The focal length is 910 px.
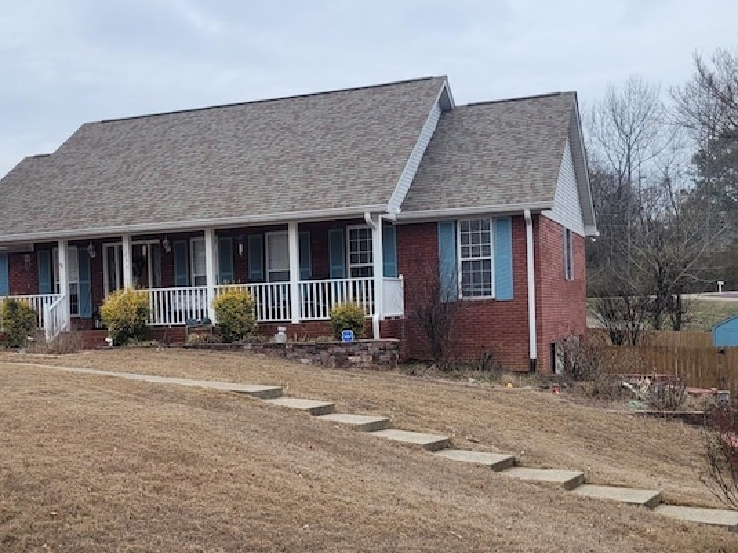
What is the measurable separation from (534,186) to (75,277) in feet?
37.4

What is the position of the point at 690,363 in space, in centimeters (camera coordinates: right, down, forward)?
(699, 189, 2005)

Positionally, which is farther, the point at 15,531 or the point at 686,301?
the point at 686,301

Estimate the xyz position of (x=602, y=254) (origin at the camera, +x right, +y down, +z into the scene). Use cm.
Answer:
(1113, -105, 4396)

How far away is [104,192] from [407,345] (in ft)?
27.1

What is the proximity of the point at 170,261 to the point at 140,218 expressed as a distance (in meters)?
1.84

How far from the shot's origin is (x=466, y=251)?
61.5ft

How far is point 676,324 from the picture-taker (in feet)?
97.1

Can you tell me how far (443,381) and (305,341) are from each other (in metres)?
2.80

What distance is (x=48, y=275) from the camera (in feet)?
74.0

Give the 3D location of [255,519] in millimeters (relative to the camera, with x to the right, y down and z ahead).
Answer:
(-782, 1678, 6283)

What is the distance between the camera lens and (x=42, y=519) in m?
6.14

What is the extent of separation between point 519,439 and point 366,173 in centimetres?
880

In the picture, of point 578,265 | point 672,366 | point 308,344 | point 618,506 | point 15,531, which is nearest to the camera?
point 15,531

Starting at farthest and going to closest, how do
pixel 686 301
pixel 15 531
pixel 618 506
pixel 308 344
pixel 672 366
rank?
pixel 686 301 > pixel 672 366 > pixel 308 344 > pixel 618 506 > pixel 15 531

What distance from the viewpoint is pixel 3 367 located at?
11.9m

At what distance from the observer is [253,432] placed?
8.97 m

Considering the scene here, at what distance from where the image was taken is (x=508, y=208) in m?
17.9

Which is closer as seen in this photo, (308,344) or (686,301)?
(308,344)

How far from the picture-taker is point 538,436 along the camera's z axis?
11.8 meters

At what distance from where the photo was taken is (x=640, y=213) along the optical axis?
4387 cm

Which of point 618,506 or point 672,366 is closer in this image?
point 618,506

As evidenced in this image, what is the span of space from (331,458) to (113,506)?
8.37 ft
